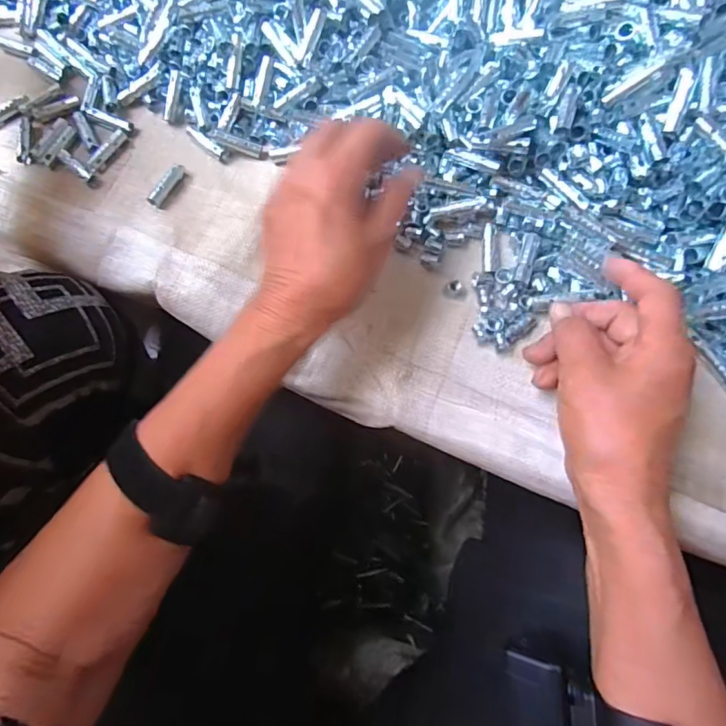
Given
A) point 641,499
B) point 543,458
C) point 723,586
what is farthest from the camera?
point 723,586

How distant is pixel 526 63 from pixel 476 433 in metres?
0.266

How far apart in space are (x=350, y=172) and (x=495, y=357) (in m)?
0.166

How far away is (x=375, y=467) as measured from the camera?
2.236 feet

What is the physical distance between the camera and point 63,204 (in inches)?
14.41

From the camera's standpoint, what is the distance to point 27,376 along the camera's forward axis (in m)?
0.298

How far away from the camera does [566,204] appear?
0.357 metres

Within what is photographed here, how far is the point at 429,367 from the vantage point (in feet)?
1.152

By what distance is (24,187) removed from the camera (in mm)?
364

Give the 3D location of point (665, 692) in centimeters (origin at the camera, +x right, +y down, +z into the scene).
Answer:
(13.9, 15.1, 27.3)

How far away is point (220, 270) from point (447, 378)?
0.176 meters

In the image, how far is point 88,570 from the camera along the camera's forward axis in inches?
9.68

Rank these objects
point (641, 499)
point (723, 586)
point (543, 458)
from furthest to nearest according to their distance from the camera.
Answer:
point (723, 586) → point (543, 458) → point (641, 499)

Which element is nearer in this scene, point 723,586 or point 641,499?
point 641,499

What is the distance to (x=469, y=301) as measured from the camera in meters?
0.367

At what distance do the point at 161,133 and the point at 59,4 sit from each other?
16.2cm

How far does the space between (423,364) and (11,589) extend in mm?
263

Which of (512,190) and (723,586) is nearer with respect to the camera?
(512,190)

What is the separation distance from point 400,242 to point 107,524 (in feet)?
0.861

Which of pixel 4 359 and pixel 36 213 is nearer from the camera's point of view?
pixel 4 359

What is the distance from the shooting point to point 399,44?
0.386m

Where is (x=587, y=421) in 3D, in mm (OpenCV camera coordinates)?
(118, 28, 291)

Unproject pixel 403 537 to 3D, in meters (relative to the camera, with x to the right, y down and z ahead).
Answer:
(0.044, 0.214, 0.675)
